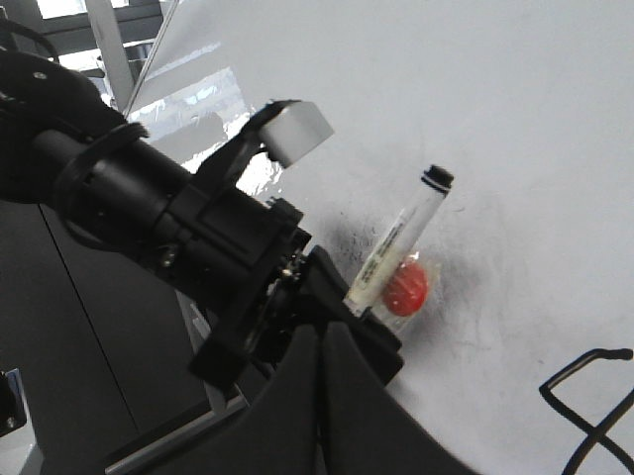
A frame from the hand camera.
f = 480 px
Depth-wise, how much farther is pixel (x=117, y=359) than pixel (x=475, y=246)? 90 cm
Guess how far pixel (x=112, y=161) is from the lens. 24 cm
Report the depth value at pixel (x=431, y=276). 31 cm
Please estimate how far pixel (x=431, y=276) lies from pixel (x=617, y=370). 11 cm
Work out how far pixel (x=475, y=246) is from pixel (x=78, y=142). 22 cm
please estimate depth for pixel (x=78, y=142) 24 cm
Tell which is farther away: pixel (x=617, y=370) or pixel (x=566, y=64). Pixel (x=566, y=64)
